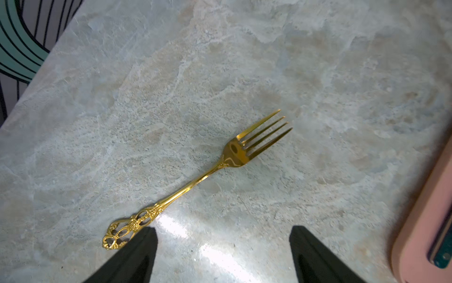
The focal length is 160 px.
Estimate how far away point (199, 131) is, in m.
0.161
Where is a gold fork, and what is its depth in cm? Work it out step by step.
Position in the image: (237, 154)
Edge pixels: (102, 246), (251, 142)
Size in the image = sqrt((251 - 102)^2 + (246 - 142)^2) = 182 px
Actual size: about 17.3 cm
Depth = focal length * actual size / size in the image = 160 * 17.3 / 182 = 15.2 cm
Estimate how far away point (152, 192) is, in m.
0.158
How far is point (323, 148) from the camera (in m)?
0.157
